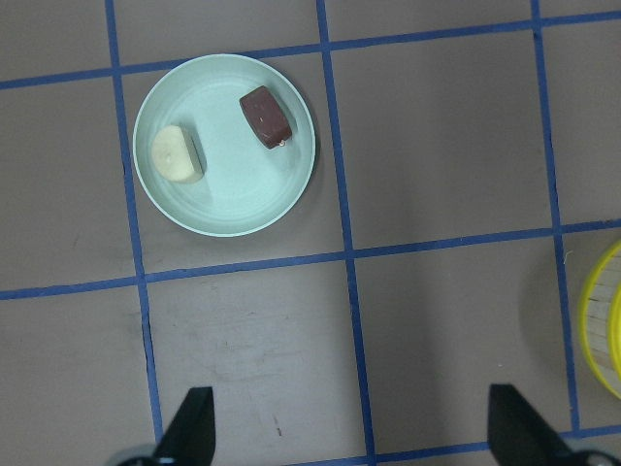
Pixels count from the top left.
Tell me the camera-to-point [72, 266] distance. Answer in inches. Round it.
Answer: Approximately 20 inches.
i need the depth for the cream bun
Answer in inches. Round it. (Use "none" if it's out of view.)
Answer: That's 19 inches.
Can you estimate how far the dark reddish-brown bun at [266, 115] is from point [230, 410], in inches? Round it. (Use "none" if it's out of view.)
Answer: Just about 13 inches.
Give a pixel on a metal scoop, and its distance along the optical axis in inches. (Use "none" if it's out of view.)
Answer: none
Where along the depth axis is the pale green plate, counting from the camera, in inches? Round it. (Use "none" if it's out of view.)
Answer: The camera is 20 inches from the pale green plate.
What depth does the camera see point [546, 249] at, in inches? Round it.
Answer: It's 20 inches away.
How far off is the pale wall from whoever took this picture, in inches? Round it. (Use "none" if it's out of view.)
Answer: none
